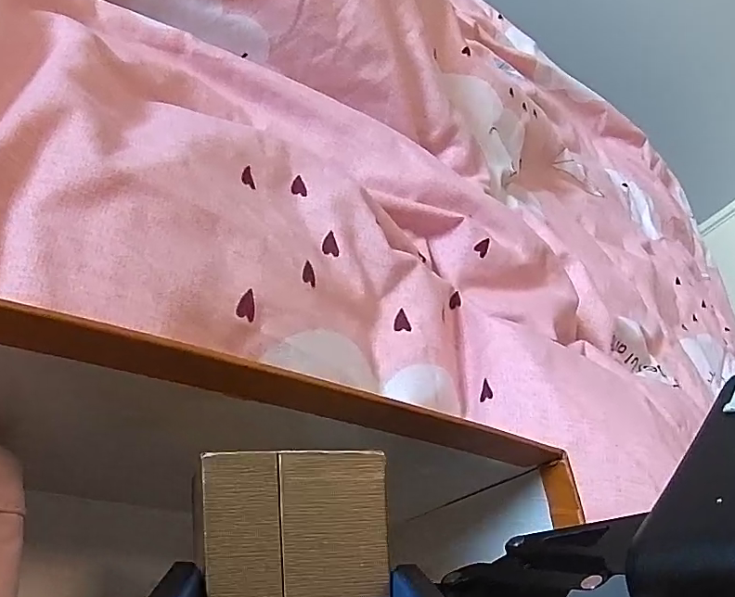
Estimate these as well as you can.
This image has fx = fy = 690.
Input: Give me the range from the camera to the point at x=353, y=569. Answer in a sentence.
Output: The point at x=353, y=569 has a depth from the camera of 14.4 cm.
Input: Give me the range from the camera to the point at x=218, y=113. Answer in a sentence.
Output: The point at x=218, y=113 has a depth from the camera of 41.5 cm.
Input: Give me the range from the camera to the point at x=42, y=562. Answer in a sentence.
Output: The point at x=42, y=562 has a depth from the camera of 20.8 cm.
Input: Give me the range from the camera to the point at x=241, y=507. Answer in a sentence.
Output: The point at x=241, y=507 has a depth from the camera of 14.3 cm.
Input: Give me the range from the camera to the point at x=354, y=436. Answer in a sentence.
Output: The point at x=354, y=436 has a depth from the camera of 21.7 cm.
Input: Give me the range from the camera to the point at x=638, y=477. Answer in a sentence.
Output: The point at x=638, y=477 has a depth from the camera of 35.8 cm.
